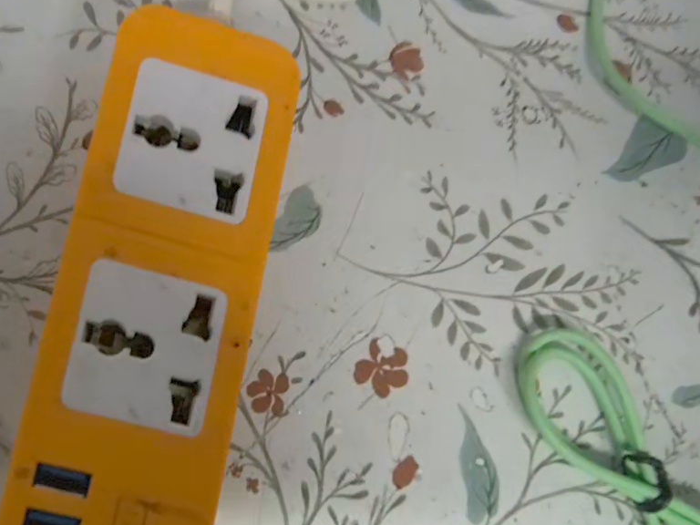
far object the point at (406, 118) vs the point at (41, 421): The point at (406, 118).
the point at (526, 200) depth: 21.3cm.
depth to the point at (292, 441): 17.1cm.
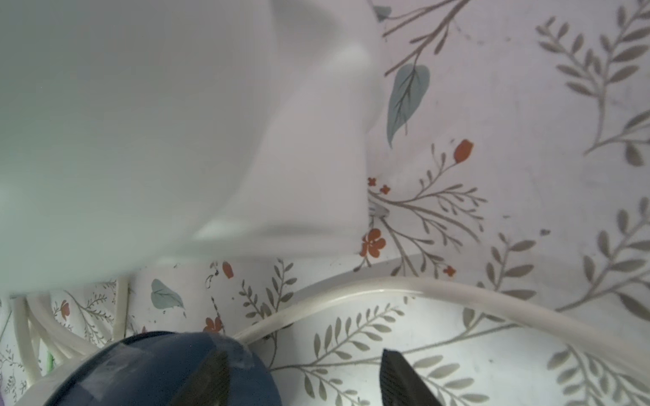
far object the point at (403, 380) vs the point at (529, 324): The point at (529, 324).
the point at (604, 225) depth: 10.2cm.
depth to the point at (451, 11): 12.1cm.
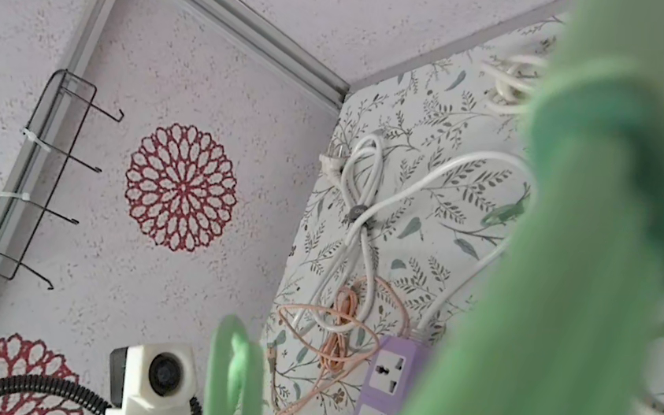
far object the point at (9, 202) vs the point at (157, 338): The point at (157, 338).
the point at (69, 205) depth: 64.2cm.
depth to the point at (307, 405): 59.1cm.
